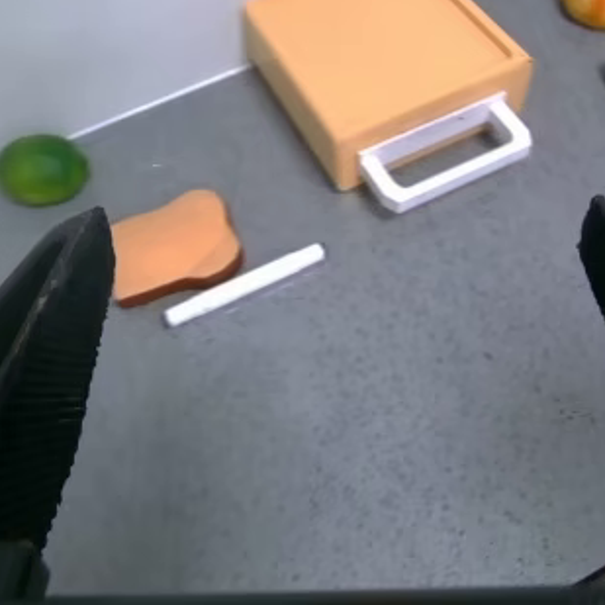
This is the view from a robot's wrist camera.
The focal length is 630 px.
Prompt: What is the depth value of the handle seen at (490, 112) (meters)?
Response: roughly 0.570 meters

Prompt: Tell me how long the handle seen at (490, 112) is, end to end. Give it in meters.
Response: roughly 0.149 meters

